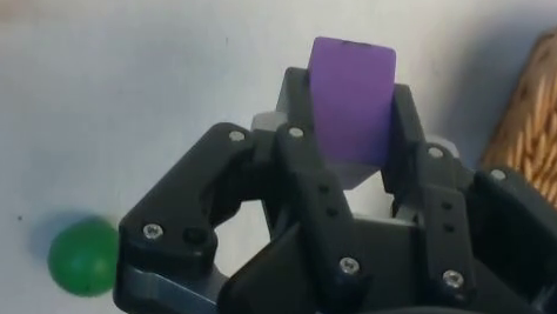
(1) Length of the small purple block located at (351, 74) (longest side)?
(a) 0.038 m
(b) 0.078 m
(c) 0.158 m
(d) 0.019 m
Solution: (a)
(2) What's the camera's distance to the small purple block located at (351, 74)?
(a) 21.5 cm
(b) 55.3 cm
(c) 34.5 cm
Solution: (a)
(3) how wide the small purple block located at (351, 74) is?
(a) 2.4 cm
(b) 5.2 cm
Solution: (a)
